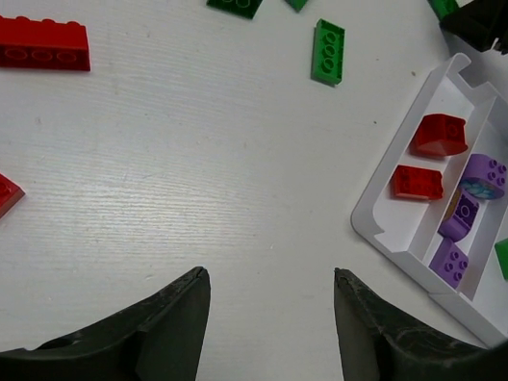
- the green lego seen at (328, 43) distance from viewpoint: 15.9 inches.
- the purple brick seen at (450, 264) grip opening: 1.5 inches.
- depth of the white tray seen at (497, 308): 18.3 inches.
